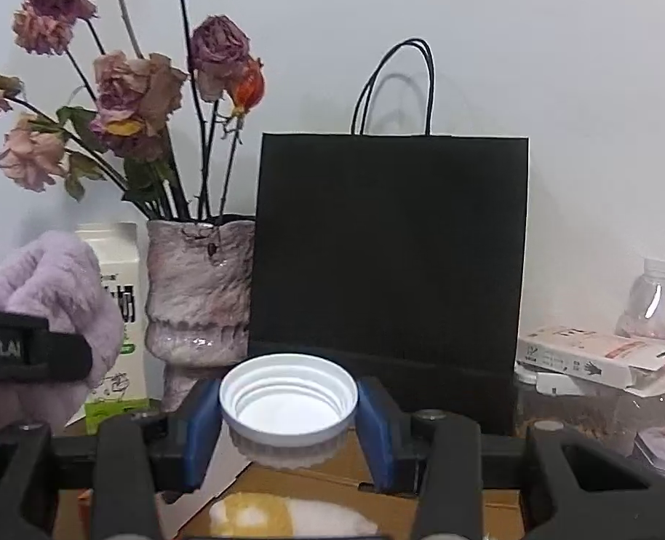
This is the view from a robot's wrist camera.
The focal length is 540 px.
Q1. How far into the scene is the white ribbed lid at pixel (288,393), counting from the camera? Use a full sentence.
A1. The estimated depth of the white ribbed lid at pixel (288,393) from the camera is 142mm.

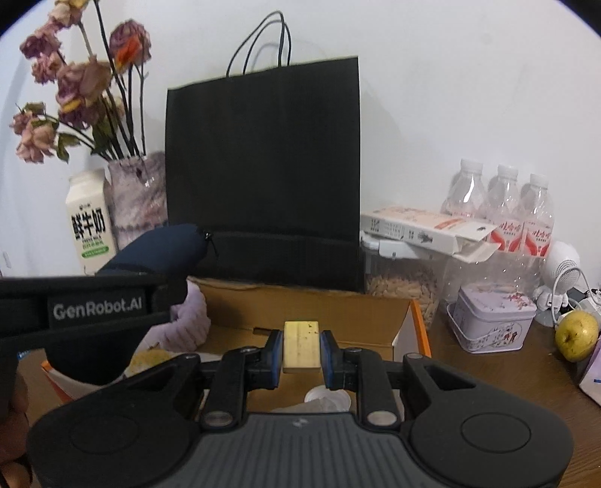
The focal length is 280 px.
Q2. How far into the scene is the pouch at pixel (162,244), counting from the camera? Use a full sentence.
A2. The estimated depth of the pouch at pixel (162,244) from the camera is 169mm.

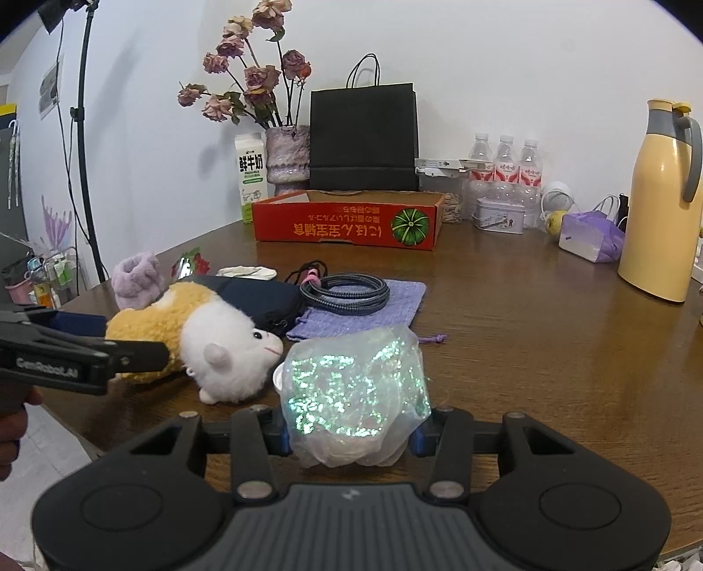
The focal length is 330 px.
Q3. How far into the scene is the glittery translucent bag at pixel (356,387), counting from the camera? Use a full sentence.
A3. The estimated depth of the glittery translucent bag at pixel (356,387) from the camera is 104mm.

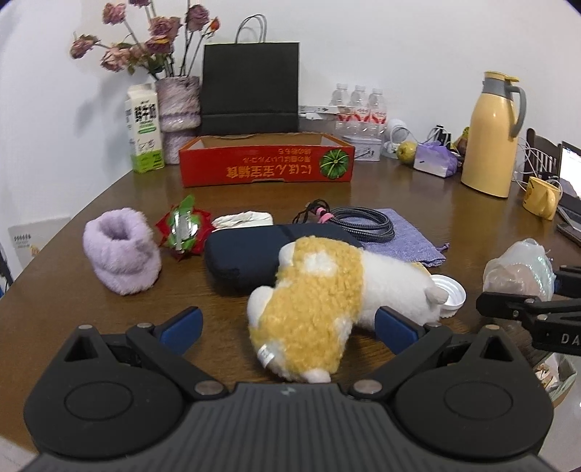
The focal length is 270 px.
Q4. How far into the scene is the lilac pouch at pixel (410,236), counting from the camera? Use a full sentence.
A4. The estimated depth of the lilac pouch at pixel (410,236) from the camera is 304mm.

